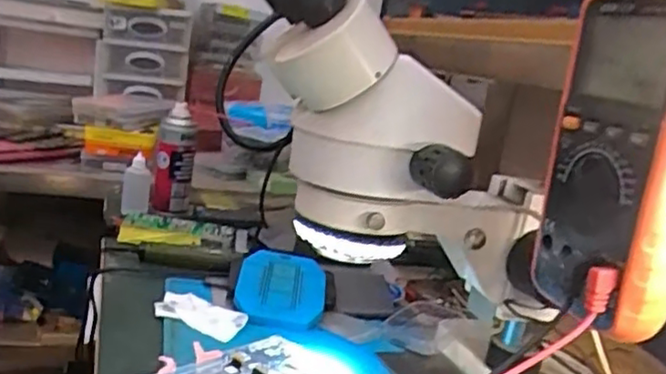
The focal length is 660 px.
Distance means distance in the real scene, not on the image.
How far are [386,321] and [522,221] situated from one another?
0.652 ft

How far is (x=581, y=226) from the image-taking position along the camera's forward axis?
0.386m

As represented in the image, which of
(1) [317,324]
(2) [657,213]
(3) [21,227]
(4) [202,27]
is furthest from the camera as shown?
(3) [21,227]

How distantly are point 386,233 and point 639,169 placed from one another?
17.0 centimetres

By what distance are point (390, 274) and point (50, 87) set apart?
0.779 meters

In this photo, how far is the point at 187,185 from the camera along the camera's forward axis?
35.95 inches

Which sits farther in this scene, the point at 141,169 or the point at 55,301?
the point at 55,301

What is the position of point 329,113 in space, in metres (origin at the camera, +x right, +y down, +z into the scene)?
(-0.003, -0.047, 0.433)

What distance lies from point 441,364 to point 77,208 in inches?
34.11

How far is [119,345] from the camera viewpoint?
0.535m

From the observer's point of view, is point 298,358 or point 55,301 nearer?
point 298,358

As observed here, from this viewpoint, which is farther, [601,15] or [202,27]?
[202,27]

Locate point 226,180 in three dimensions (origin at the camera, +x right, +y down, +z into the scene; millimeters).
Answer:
(-172, -10, 1053)

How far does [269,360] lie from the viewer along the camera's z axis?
0.532m

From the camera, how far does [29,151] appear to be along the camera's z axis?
100.2 cm

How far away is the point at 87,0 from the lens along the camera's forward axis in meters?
1.163

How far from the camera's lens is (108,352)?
51.6 cm

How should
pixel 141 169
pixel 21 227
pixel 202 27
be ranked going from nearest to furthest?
pixel 141 169, pixel 202 27, pixel 21 227

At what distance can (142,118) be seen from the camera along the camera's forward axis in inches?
38.05

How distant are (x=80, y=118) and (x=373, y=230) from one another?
71.9cm

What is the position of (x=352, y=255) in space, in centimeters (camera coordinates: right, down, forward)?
(1.3, 4.9, 47.6)

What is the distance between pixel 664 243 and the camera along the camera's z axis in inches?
13.58

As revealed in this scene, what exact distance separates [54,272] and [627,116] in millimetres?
997
